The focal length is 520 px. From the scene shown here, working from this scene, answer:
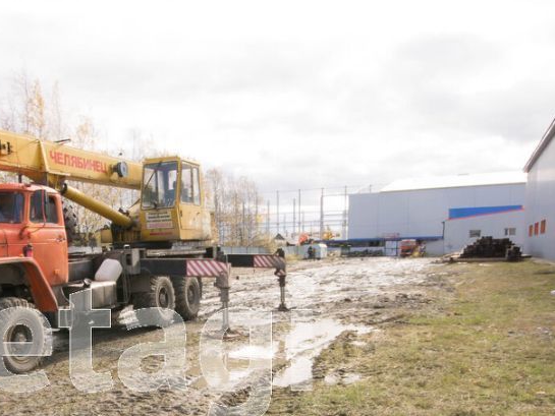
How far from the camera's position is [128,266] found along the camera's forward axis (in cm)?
832

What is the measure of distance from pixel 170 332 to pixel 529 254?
3650 cm

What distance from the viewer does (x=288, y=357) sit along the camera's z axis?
6.60 meters

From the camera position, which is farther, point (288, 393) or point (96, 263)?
point (96, 263)

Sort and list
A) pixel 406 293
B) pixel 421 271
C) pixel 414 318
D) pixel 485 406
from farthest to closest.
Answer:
pixel 421 271, pixel 406 293, pixel 414 318, pixel 485 406

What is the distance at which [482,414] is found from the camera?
177 inches

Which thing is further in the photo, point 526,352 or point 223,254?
point 223,254

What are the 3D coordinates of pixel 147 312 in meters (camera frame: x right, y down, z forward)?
(-2.36, 1.88, 8.98)

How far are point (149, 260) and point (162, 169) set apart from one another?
1.98 metres

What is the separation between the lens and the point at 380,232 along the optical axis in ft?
219

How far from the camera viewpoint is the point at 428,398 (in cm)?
487

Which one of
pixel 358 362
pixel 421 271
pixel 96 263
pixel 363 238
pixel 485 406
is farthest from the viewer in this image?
pixel 363 238

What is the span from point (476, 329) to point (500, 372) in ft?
8.84

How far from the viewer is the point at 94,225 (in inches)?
582

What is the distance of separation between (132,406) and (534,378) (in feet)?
12.4

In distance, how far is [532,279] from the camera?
57.1 feet

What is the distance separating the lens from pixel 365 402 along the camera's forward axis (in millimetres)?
4702

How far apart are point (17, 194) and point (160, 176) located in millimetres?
3597

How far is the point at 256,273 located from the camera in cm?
2706

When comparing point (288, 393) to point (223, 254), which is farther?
point (223, 254)

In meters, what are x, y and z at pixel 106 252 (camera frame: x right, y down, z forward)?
(-2.85, 0.75, 8.18)

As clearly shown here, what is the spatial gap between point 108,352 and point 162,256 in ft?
7.86

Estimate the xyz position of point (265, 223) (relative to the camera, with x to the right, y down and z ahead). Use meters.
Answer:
(-2.51, 2.24, 76.32)
